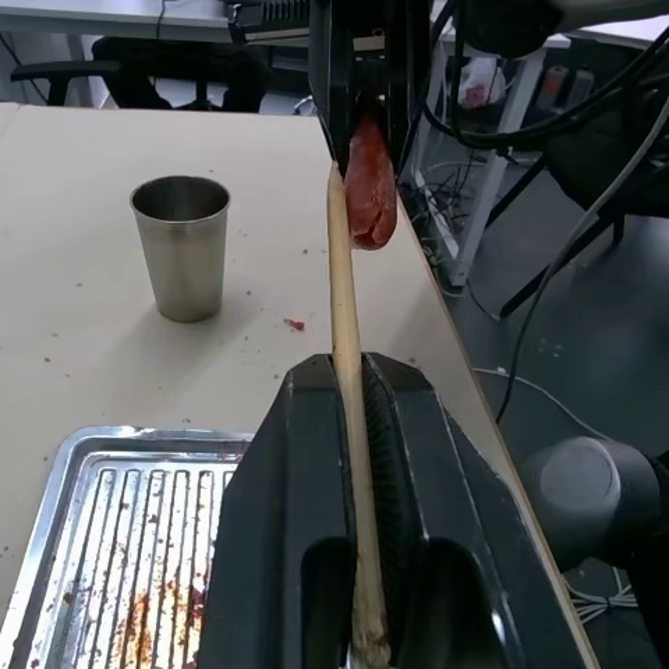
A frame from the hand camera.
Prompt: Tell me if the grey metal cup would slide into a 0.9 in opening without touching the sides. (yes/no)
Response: no

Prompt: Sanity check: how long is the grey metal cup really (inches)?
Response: approx. 3.8 in

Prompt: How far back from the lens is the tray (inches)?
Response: approx. 10.1 in

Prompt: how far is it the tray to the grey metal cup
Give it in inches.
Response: approx. 6.4 in

